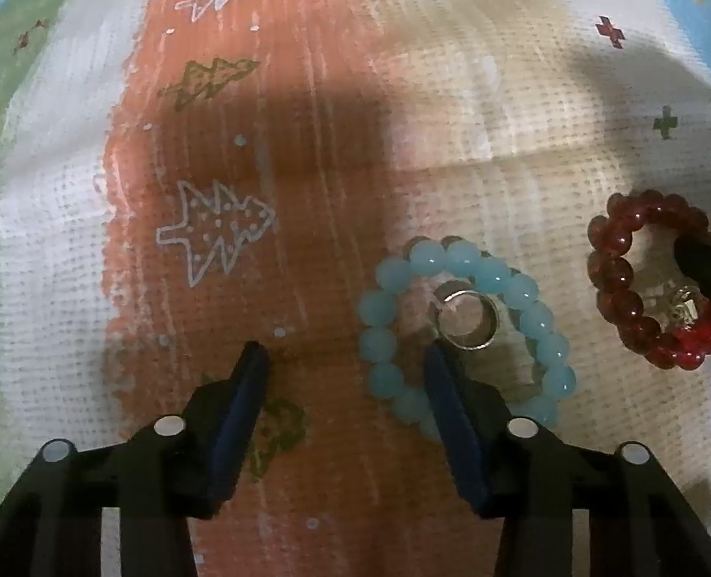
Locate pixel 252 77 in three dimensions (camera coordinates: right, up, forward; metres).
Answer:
(-0.039, 0.079, 0.132)

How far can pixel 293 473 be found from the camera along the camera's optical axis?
104 mm

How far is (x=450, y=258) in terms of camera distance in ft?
0.392

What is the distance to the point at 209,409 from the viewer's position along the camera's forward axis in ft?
0.262

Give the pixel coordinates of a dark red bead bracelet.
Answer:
(608, 274)

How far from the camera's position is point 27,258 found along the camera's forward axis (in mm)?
116

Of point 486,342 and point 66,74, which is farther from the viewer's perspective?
point 66,74

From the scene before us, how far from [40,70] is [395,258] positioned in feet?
0.691

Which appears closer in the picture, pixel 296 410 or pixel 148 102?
pixel 296 410

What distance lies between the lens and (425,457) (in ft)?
0.351

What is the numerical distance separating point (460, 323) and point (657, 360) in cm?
7.7

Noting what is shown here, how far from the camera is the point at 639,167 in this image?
12.2 centimetres

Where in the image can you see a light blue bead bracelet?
(533, 324)

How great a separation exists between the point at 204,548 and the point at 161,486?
0.199 ft

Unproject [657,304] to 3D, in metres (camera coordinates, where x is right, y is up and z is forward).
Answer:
(0.108, -0.008, 0.114)

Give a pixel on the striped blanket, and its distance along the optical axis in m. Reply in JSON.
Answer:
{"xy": [220, 99], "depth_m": 0.129}

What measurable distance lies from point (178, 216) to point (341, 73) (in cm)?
7.8

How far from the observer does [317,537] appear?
99 millimetres

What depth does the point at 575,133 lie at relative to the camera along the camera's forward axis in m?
0.125

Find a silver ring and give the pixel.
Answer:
(469, 324)
